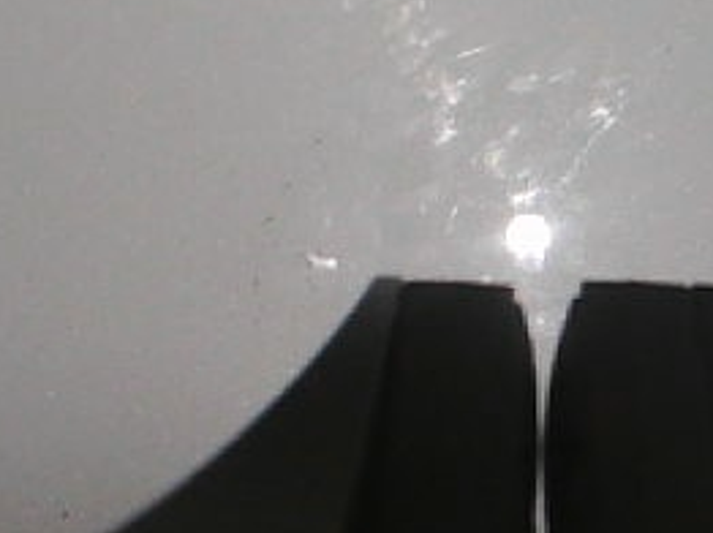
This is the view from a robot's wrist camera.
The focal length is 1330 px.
Give the range difference of the point at (112,31) relative to the point at (507,213). In millimetres, please.
Roughly 70 millimeters.

More than 71 millimeters between the camera and the point at (600,365)?
Yes.

distance from camera to the point at (292,436)? In millimetres, please.
Roughly 93 millimeters.

